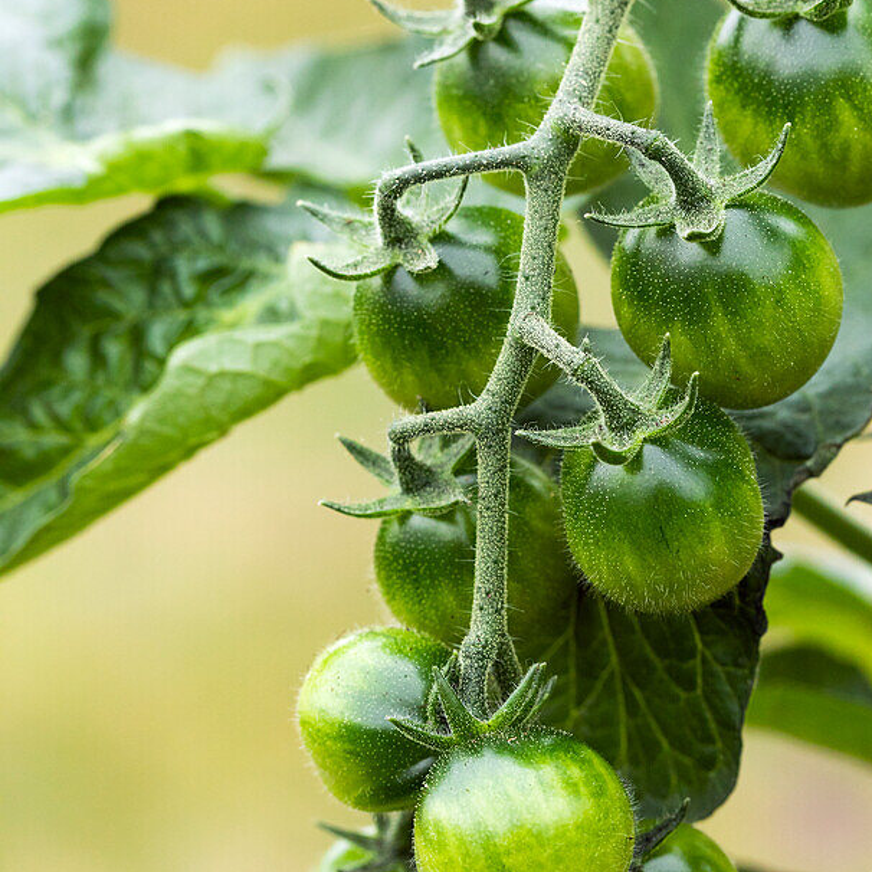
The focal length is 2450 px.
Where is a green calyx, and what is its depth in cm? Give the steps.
Pixel: (694, 187)
Endpoints: (602, 223), (789, 134)
Size in pixels = sqrt((789 - 602)^2 + (223 - 134)^2) = 207 px
Actual size ≈ 2.4 cm
Depth = focal length * actual size / size in pixels = 2450 * 2.4 / 207 = 28.4 cm
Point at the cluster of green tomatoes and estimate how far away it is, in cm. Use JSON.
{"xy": [642, 508], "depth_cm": 28.2}
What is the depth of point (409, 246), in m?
0.303
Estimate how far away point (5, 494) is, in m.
0.408
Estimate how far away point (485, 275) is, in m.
0.305
